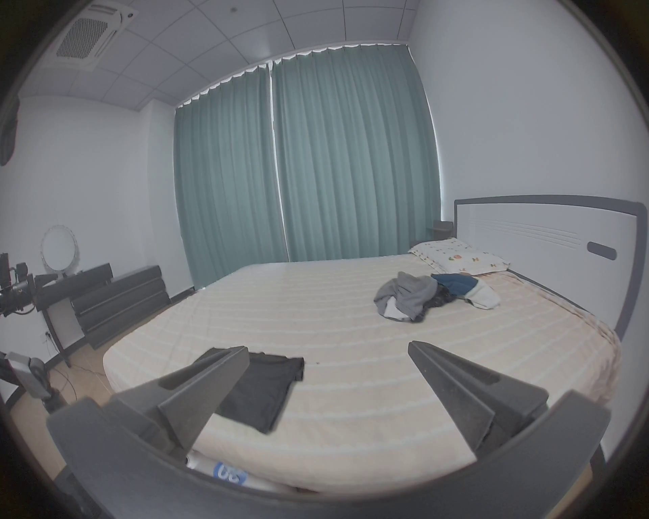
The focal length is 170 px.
Input: Tell me if the surface at column 261, row 338 is farther away than the surface at column 412, row 258.
Output: no
Input: Estimate the camera's range to the surface at column 343, row 335.
Output: about 0.551 metres
Input: The surface at column 341, row 120 and the surface at column 296, row 402: which is further from the camera?
Output: the surface at column 341, row 120
Input: From the surface at column 202, row 279, how far is the surface at column 296, row 402?
Output: about 2.577 metres
Input: The surface at column 307, row 280 — depth?
Output: about 1.121 metres
Input: If you stretched a string from the surface at column 341, row 120 straight to the surface at column 307, row 280, how long would it be?
Output: about 1.626 metres
Input: how about the surface at column 202, row 279, is it farther than 3 metres from the camera
Output: no
